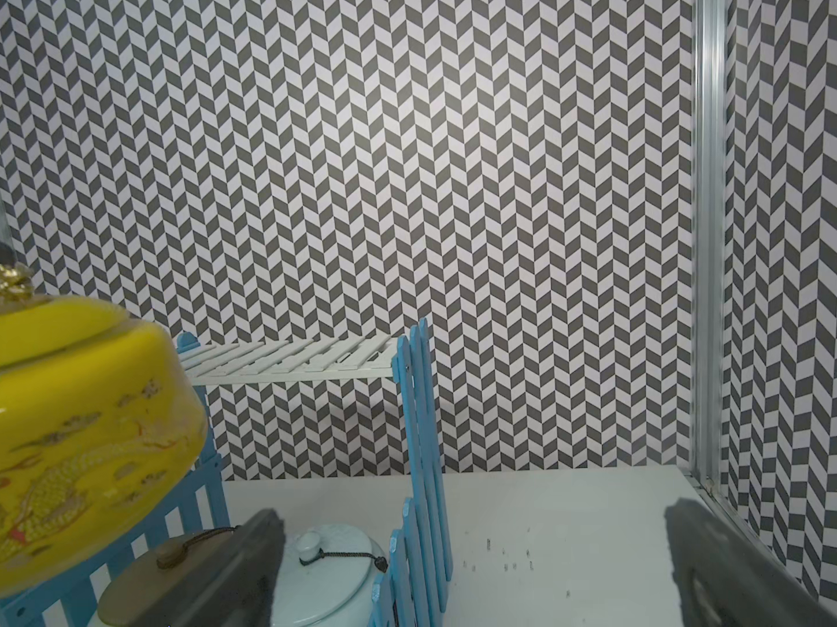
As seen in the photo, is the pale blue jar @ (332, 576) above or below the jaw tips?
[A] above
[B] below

B

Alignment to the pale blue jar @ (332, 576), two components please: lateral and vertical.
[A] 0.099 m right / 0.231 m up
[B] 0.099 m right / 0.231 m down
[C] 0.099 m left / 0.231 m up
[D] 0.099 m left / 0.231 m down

D

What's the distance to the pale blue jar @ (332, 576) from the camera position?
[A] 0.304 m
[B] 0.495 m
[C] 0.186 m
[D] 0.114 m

A

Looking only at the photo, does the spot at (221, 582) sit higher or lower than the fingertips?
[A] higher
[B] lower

B

